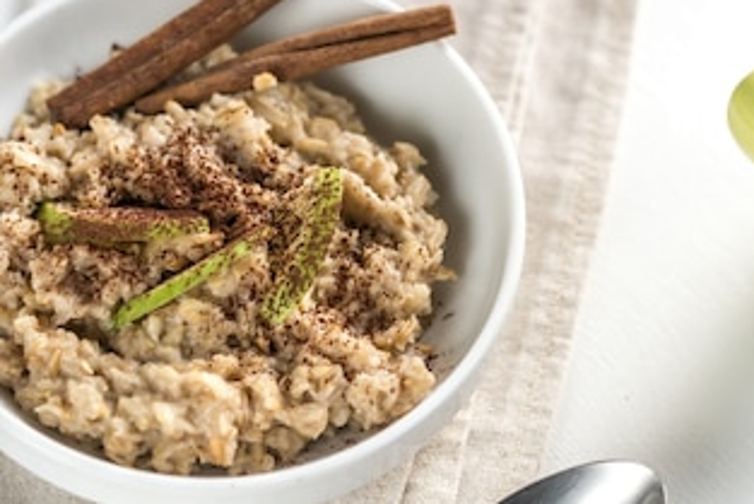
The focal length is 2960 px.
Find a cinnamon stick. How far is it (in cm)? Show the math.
Pixel: (307, 54)
Edges: (133, 102), (454, 15)
Size in the image = √((454 - 133)² + (102 - 15)²) = 333 px
Physical size ≈ 8.7 cm
Distance = focal length · physical size / size in the image = 2960 · 8.7 / 333 = 77.3 cm
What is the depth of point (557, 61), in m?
0.82
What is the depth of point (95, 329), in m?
0.74
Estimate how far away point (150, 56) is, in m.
0.78
